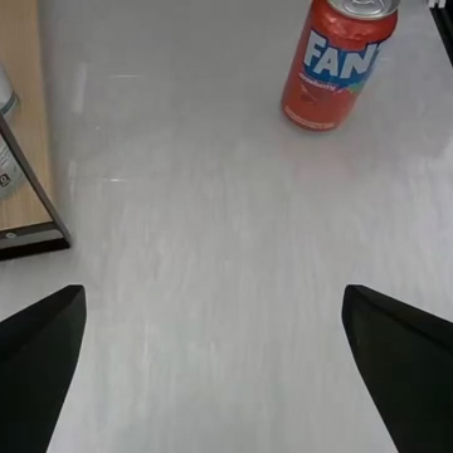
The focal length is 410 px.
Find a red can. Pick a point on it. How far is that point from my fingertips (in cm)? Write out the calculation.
Where the fingertips would meet: pixel (210, 302), depth ≈ 11.0 cm
Red can: pixel (350, 25), depth ≈ 28.8 cm
Forward = object depth − fingertip depth = 28.8 − 11.0 = 17.8 cm
Right of the fingertips ≈ 11.6 cm
Down from the fingertips ≈ -16.5 cm
Distance = √(forward² + right² + down²) = √(17.8² + 11.6² + (-16.5)²) = 26.9 cm
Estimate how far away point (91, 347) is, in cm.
30.3
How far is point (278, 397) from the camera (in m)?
0.29
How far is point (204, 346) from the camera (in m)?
0.30
